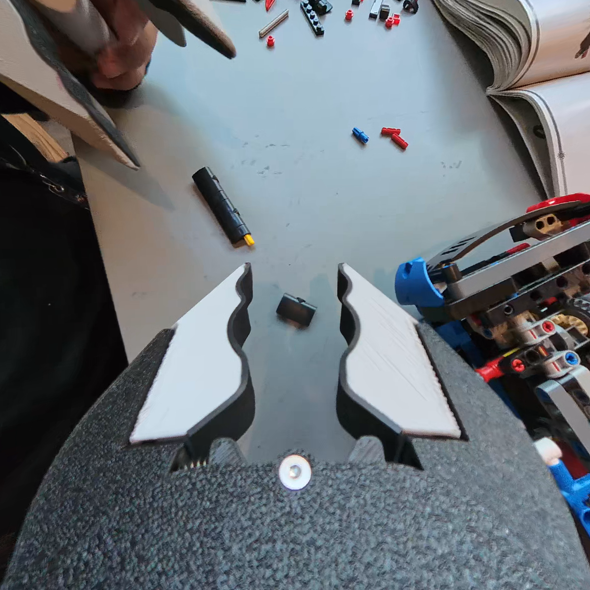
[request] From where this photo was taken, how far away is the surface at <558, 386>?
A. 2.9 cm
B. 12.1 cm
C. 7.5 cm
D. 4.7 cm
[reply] B. 12.1 cm
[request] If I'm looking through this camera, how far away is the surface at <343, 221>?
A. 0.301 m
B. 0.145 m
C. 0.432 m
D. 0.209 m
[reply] D. 0.209 m
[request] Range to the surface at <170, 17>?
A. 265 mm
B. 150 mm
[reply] B. 150 mm
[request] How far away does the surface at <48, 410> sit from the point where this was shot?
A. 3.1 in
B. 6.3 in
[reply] B. 6.3 in
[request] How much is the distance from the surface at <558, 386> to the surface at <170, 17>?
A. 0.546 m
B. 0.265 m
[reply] B. 0.265 m
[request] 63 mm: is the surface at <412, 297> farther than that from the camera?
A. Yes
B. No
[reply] A. Yes
